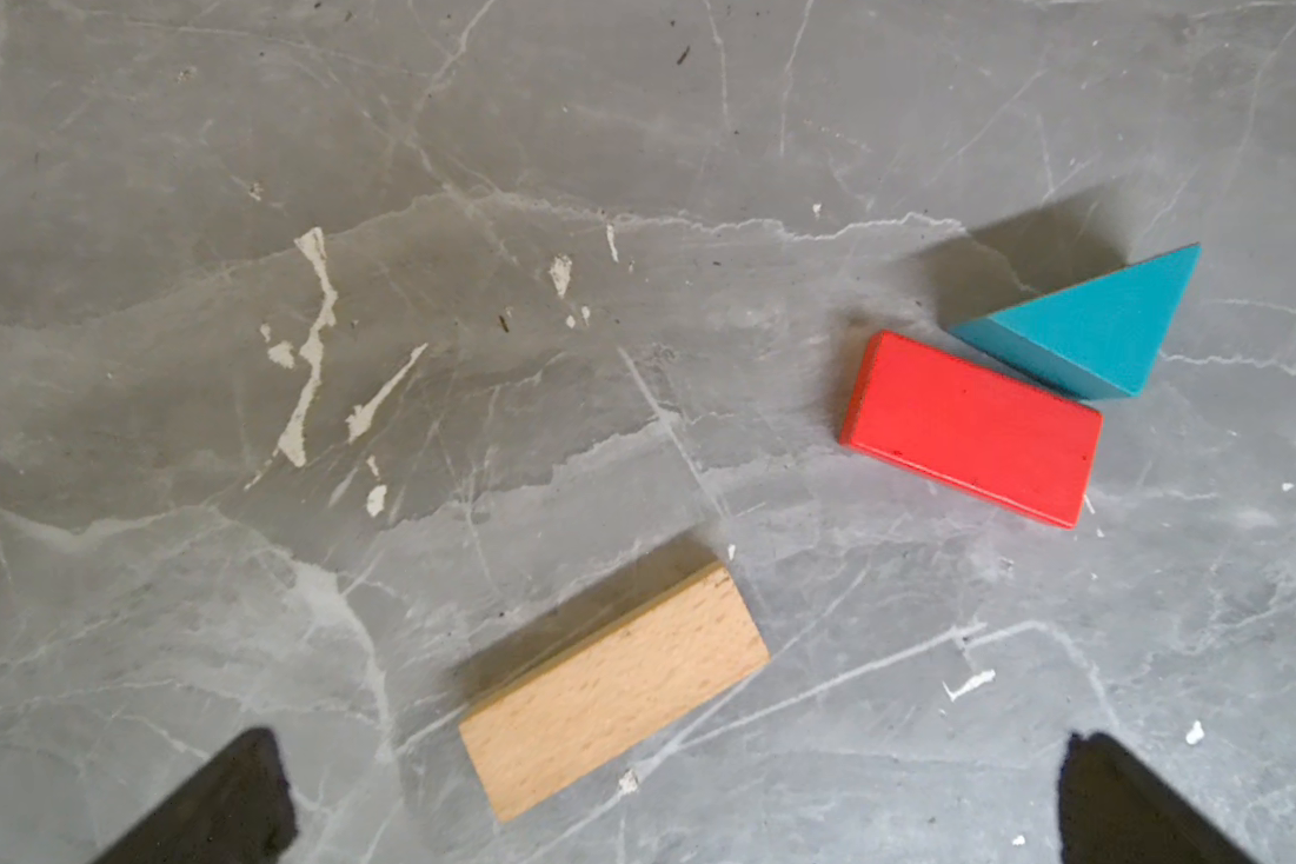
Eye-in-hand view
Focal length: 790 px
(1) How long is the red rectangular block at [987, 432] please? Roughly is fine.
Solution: That's around 0.06 m.
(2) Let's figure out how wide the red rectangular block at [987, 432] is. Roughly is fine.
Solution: 0.03 m wide.
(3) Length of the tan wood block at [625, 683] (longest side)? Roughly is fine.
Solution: 0.07 m or so.
